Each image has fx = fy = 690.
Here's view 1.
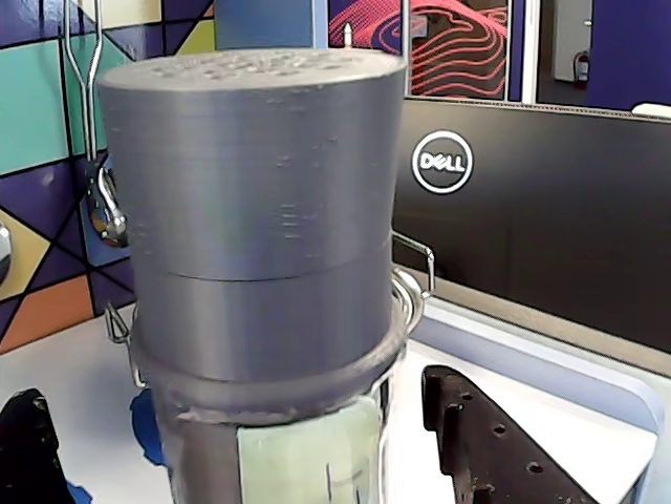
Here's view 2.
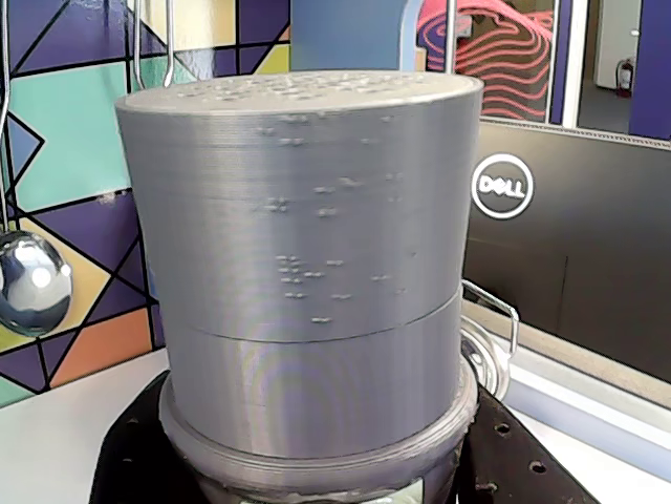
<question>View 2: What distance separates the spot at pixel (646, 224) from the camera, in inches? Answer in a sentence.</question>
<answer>The camera depth at the spot at pixel (646, 224) is 21.4 inches.</answer>
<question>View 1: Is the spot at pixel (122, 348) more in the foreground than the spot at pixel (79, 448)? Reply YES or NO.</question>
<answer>NO</answer>
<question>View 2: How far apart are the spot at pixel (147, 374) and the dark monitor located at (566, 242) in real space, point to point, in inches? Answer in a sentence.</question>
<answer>The Euclidean distance from the spot at pixel (147, 374) to the dark monitor located at (566, 242) measures 15.7 inches.</answer>
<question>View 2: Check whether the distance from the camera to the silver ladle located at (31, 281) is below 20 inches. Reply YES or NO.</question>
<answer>YES</answer>
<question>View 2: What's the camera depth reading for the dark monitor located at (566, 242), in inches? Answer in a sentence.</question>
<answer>In camera coordinates, the dark monitor located at (566, 242) has a depth of 22.6 inches.</answer>
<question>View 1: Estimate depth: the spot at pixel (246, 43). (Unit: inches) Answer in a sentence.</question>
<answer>The distance from the camera to the spot at pixel (246, 43) is 11.9 inches.</answer>
